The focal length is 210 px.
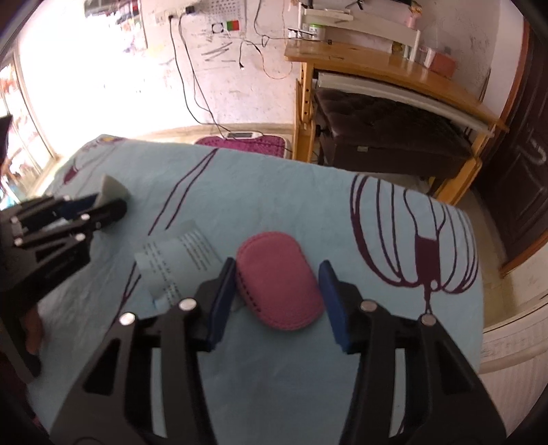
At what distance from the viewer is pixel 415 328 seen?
0.064 meters

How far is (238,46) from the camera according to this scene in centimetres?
96.4

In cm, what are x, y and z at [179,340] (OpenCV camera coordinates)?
(-3.3, 4.2, 5.7)

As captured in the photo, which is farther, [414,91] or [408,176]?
[408,176]

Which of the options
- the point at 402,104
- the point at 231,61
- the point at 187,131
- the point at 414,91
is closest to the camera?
the point at 414,91

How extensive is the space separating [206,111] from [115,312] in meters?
1.549

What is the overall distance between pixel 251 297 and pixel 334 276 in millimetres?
47

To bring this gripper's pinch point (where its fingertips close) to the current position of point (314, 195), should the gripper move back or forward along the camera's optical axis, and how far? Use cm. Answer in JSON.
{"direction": "forward", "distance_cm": 3.2}

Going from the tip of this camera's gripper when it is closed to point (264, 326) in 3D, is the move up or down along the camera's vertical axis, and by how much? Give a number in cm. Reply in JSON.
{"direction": "down", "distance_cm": 2.7}

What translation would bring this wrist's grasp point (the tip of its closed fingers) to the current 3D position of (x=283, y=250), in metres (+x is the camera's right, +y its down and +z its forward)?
(0.002, -0.016, -0.003)

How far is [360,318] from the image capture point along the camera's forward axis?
7.3 cm

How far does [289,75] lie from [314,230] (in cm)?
131.3

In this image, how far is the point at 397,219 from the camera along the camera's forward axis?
0.487ft

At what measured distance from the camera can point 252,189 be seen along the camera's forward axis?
16.5cm

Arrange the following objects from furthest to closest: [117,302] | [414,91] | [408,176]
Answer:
[408,176] > [414,91] > [117,302]

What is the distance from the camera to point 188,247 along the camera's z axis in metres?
0.128

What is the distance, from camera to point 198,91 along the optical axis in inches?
47.76

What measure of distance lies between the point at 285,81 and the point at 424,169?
3.187 ft

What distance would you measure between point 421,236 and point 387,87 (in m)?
0.691

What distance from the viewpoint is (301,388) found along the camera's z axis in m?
0.086

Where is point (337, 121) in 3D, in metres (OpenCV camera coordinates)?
(0.235, -0.367, 0.743)

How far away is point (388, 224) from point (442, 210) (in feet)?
0.235

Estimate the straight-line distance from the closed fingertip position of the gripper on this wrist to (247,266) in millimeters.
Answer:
22

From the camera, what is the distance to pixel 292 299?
0.112 m

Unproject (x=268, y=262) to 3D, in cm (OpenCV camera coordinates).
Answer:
(-0.6, 2.7, 12.2)

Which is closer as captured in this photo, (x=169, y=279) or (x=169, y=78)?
(x=169, y=279)
